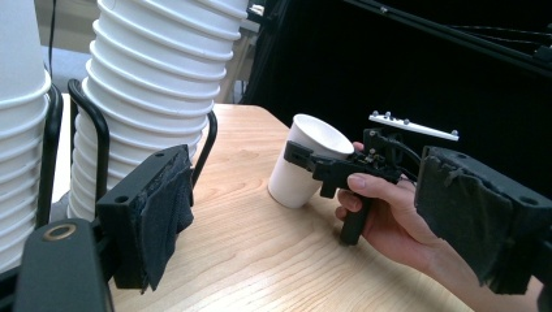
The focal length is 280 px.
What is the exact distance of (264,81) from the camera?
162.2cm

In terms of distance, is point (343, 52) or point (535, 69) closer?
point (535, 69)

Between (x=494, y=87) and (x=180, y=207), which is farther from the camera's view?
(x=494, y=87)

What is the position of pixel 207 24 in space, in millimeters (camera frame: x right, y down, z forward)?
(-40, -78, 166)

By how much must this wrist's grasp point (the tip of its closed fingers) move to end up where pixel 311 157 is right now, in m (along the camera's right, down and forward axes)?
(0.031, 0.000, 0.210)

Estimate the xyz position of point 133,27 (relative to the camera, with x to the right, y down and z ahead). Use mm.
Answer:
(-79, -71, 156)

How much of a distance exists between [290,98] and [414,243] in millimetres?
1290

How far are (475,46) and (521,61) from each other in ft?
0.449

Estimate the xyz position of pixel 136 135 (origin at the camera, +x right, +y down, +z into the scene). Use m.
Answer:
(-0.091, -0.013, 0.183)

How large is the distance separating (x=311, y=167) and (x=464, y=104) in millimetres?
937

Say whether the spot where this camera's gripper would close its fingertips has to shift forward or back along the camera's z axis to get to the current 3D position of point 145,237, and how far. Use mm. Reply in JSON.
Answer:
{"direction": "back", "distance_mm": 41}

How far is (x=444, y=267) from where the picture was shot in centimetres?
30.5

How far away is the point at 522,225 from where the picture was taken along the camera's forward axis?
2.51 inches

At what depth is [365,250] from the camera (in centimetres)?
38.1

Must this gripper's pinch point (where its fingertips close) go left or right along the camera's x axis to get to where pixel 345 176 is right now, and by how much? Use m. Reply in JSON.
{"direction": "right", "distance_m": 0.066}

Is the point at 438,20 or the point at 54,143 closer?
the point at 54,143

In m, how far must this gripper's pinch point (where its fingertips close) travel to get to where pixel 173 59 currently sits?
0.108

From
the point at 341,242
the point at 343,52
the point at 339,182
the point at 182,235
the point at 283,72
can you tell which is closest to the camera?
the point at 182,235

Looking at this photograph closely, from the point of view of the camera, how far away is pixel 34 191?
6.55 inches

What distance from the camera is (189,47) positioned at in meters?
0.167

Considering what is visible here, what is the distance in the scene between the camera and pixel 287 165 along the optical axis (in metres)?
0.369

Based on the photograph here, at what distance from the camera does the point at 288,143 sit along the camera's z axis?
350 mm

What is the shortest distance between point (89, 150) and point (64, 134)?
0.645 feet

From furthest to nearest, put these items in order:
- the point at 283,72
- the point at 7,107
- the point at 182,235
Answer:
the point at 283,72 > the point at 182,235 > the point at 7,107

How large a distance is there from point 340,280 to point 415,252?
92 mm

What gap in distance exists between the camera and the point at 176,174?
8.8cm

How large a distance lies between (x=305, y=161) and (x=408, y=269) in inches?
8.44
